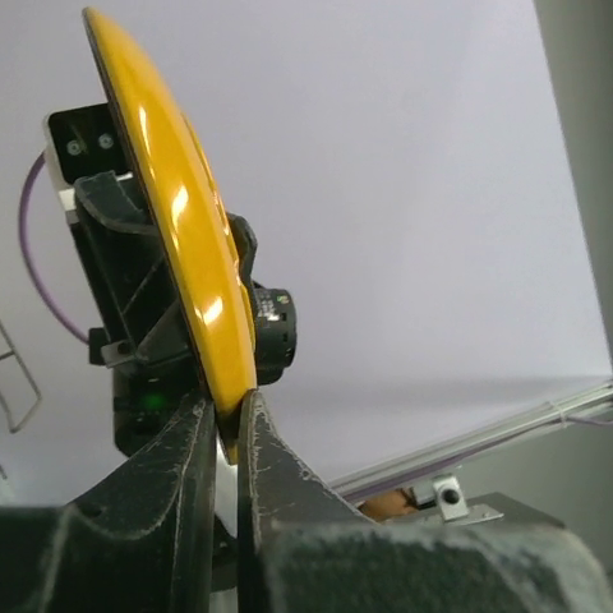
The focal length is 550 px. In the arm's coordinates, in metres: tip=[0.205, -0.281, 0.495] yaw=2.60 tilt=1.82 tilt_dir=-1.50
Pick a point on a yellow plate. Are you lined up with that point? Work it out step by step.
Yellow plate: pixel (188, 230)
Going straight down, the gripper lands: left of the image
Gap right in the image ~ -0.045 m, after correcting for the viewing angle (in raw pixels, the point is right of the landing spot)
Gap up in the image ~ -0.004 m
Image right, in the arm's axes = (cos(yaw), sin(yaw)) = (cos(2.60), sin(2.60)) = (-0.857, 0.516)
Image up, in the arm's axes = (-sin(yaw), cos(yaw)) = (-0.516, -0.857)
Move = gap right * image right + gap up * image up = -0.045 * (-0.857, 0.516) + (-0.004) * (-0.516, -0.857) = (0.041, -0.020) m
Goal = tip + move = (0.205, -0.281) + (0.041, -0.020) = (0.246, -0.301) m
Distance to move = sqrt(0.041**2 + (-0.020)**2) = 0.046 m
Lined up (within 0.02 m)? 0.046 >= 0.02, so no
